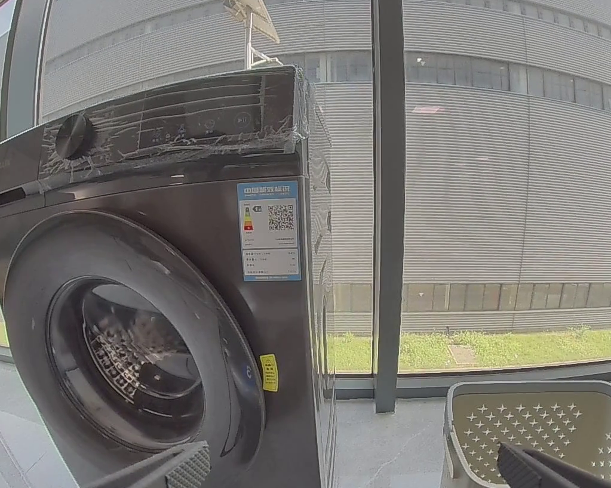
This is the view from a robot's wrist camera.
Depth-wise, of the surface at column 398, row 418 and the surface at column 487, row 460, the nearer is the surface at column 487, row 460.
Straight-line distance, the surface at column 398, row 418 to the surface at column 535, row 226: 774 mm.
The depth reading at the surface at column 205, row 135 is 326 mm.
